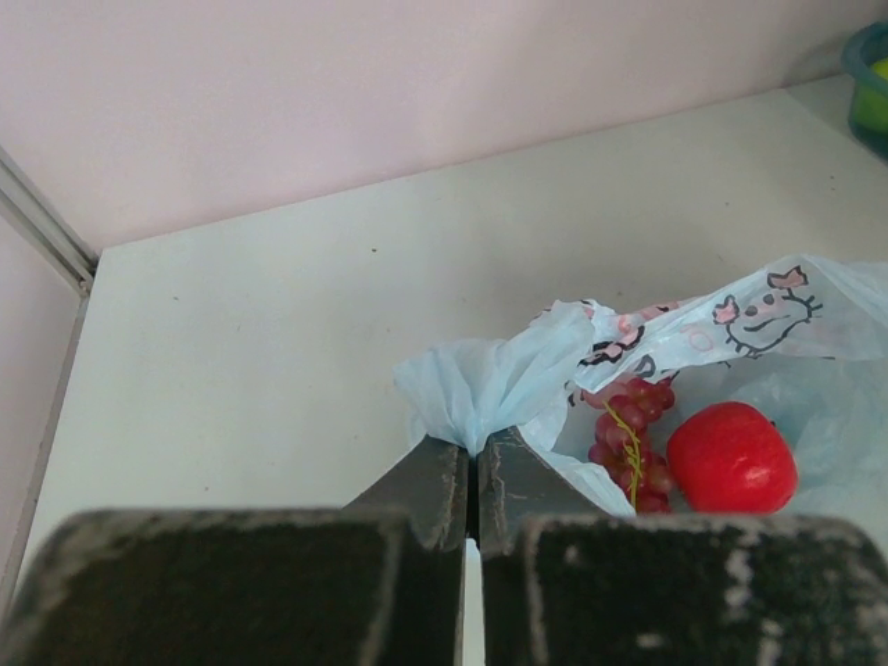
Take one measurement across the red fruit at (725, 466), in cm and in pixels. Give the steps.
Physical span ≈ 6.8 cm
Endpoints: (681, 489), (782, 439)
Span in the image = √((782 − 681)² + (489 − 439)²) = 113 px
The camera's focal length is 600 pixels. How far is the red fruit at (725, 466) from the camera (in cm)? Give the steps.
Distance from the camera = focal length × physical span / span in the image = 600 × 6.8 / 113 = 36.1 cm
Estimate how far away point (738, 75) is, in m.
0.693
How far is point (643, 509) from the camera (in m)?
0.373
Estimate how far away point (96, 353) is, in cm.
57.9
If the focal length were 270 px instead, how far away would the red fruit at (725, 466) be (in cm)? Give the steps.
Distance from the camera = focal length × physical span / span in the image = 270 × 6.8 / 113 = 16.2 cm
